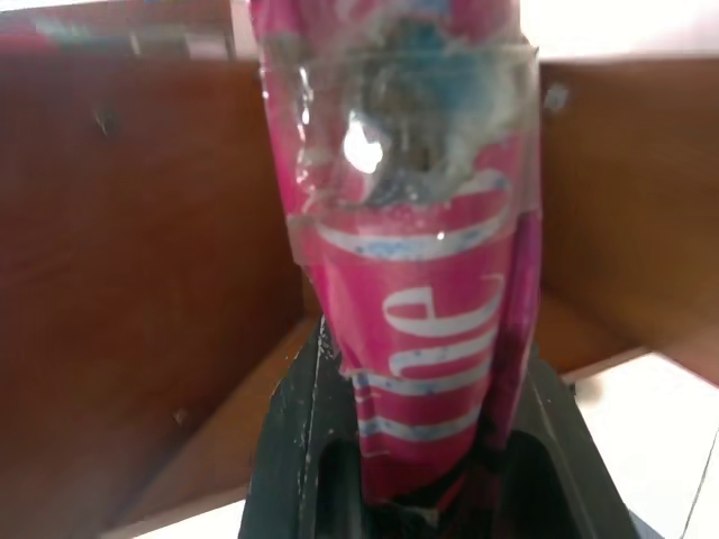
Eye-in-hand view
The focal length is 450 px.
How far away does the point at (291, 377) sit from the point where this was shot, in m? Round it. 0.07 metres from the camera.
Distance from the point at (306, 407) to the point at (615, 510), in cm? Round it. About 4 centimetres, straight-line.
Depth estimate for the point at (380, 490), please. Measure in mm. Maybe 62 millimetres.
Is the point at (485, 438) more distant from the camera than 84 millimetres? no
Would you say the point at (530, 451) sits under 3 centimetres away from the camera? no
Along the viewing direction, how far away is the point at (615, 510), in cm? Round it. Its depth is about 6 centimetres.
